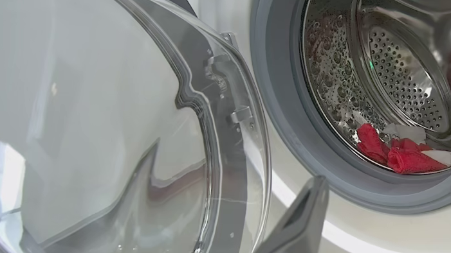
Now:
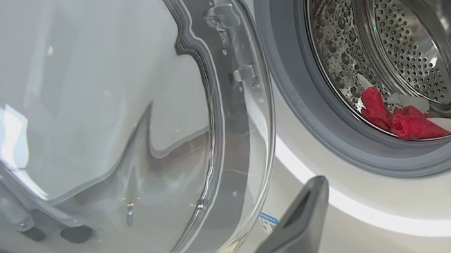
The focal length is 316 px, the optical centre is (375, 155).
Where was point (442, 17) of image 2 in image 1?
[434, 50]
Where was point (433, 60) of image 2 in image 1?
[427, 90]
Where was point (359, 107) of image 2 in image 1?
[356, 141]
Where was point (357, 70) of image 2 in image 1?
[353, 102]
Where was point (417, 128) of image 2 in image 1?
[413, 162]
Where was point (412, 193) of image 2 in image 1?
[409, 229]
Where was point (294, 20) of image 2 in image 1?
[290, 61]
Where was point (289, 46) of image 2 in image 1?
[286, 86]
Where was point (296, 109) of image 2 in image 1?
[293, 147]
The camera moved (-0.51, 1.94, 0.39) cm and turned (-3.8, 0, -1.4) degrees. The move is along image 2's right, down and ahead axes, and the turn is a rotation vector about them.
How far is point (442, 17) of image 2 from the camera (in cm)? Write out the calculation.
In image 1: (434, 50)
Lens distortion: small
Without the rotation = (434, 50) rotated by (3.8, 0, 1.4) degrees = (438, 28)
Parallax in y = 28 - 17 = 11 px
Pixels from centre = 28 - 155 = -127 px
Depth = (focal length * move down - pixels from centre * move ahead) / parallax = (316 * 1.94 - (-127) * 0.39) / 11 = (613.04 - (-49.53)) / 11 = 662.57 / 11 = 60.2 cm
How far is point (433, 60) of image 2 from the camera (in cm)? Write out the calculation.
In image 1: (427, 90)
Lens distortion: small
Without the rotation = (427, 90) rotated by (3.8, 0, 1.4) degrees = (430, 69)
Parallax in y = 69 - 60 = 9 px, too small to triangulate
Estimated depth ~ 65.0 cm
